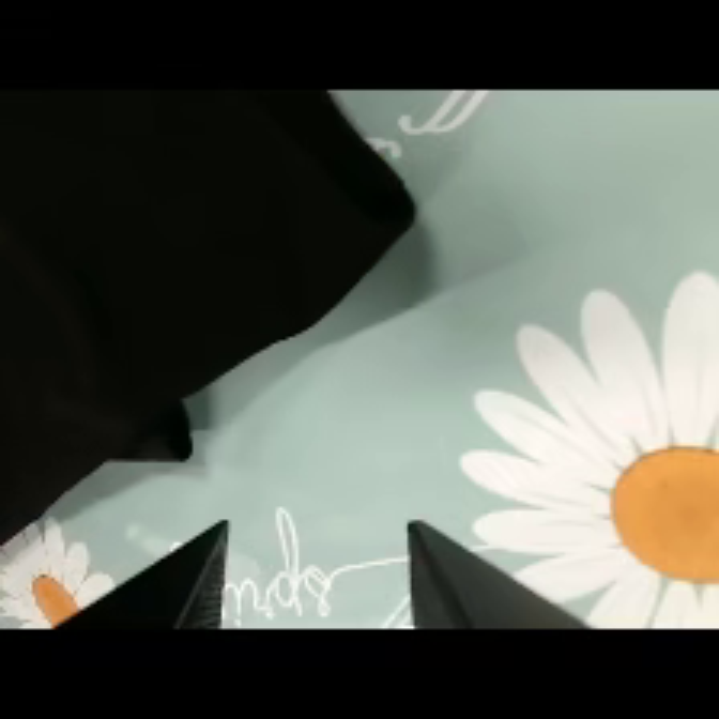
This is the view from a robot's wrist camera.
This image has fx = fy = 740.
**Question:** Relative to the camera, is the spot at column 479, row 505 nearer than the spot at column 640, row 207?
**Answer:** No

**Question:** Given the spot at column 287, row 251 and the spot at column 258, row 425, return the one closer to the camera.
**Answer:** The spot at column 287, row 251

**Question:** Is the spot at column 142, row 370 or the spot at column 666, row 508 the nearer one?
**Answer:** The spot at column 666, row 508

